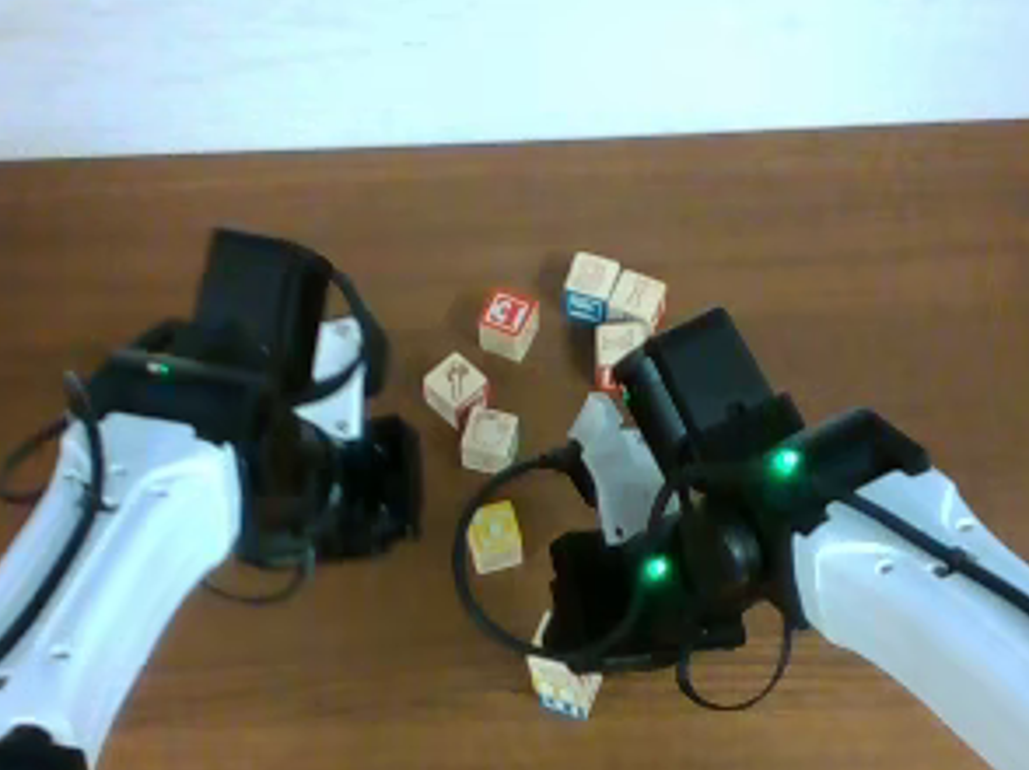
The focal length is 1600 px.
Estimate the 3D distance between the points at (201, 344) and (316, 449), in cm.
8.1
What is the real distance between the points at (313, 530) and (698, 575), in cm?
19.4
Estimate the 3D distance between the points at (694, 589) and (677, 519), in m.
0.034
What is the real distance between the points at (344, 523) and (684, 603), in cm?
17.9
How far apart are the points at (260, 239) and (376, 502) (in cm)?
15.4
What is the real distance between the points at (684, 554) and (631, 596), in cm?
4.2
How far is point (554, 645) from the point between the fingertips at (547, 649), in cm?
1.6
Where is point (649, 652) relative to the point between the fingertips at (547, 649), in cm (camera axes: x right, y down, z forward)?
4.9, 0.0, -9.2
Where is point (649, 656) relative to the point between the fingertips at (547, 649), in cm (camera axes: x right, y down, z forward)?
4.9, 0.2, -9.3
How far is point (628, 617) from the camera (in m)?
0.771
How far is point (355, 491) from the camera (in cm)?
79.5
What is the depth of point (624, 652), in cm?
76.7
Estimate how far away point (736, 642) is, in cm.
81.0
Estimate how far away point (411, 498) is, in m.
0.800
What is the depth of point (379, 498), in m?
0.806
